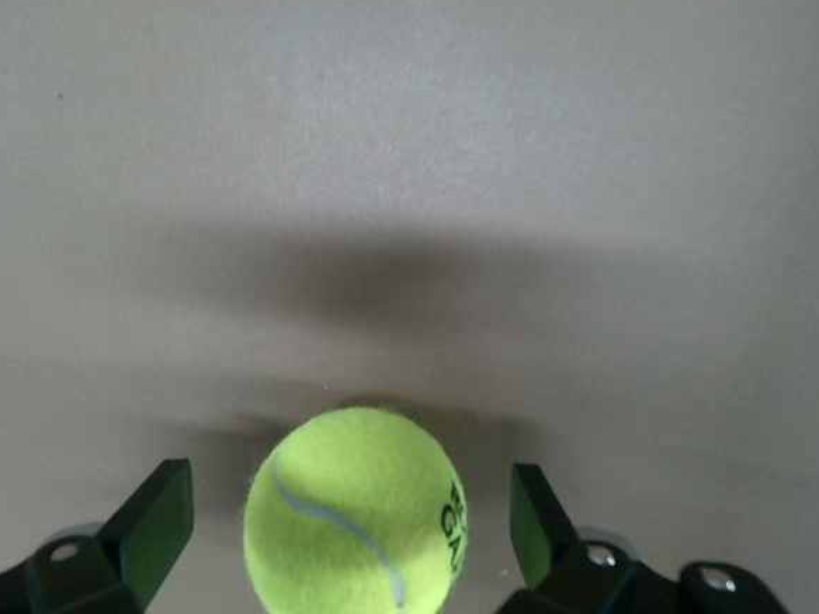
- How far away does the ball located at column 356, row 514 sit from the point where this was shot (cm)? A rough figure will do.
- 14cm
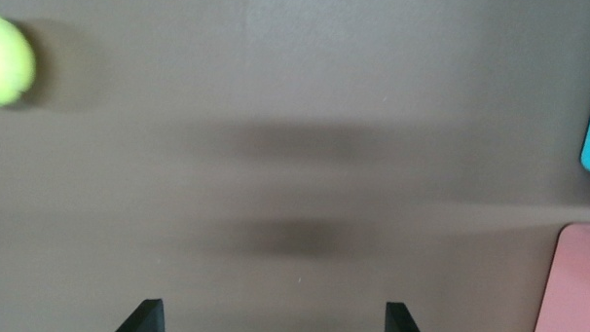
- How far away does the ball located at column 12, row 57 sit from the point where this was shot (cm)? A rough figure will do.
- 26cm
